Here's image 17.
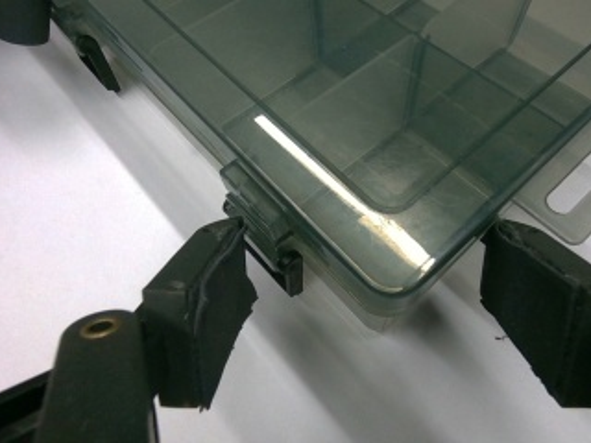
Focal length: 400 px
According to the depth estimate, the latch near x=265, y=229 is 3.4 inches from the camera.
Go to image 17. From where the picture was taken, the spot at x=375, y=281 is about 3.1 inches away.
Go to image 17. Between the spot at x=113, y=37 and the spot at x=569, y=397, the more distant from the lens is the spot at x=113, y=37.
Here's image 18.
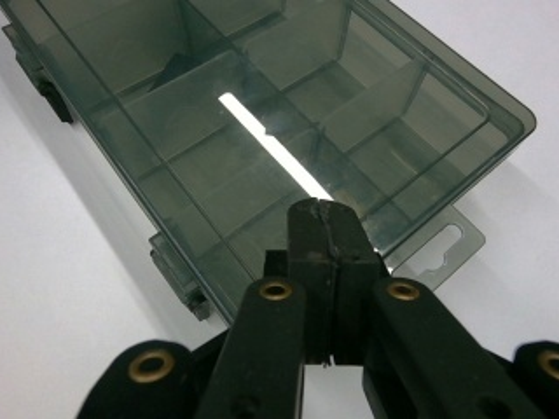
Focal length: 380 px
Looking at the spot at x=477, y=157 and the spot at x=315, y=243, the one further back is the spot at x=477, y=157.
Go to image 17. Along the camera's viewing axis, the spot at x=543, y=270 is 2.7 inches out.
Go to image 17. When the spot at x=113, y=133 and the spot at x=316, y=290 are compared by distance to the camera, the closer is the spot at x=316, y=290.
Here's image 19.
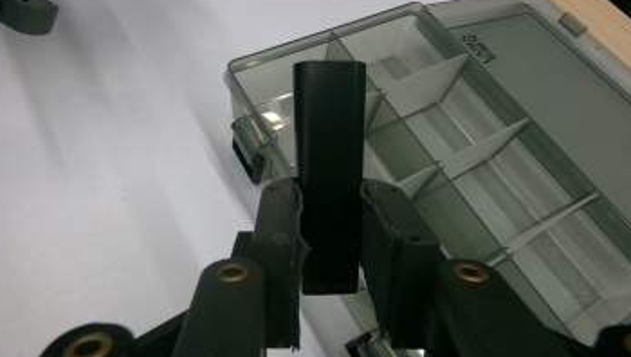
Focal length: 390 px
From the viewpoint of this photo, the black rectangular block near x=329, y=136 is 3.6 inches away.
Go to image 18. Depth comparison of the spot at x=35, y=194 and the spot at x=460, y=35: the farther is the spot at x=460, y=35.
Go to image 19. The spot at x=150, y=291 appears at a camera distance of 7.1 inches.
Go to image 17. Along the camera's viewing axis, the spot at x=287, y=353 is 4.7 inches out.
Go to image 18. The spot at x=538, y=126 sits 7.7 inches from the camera.
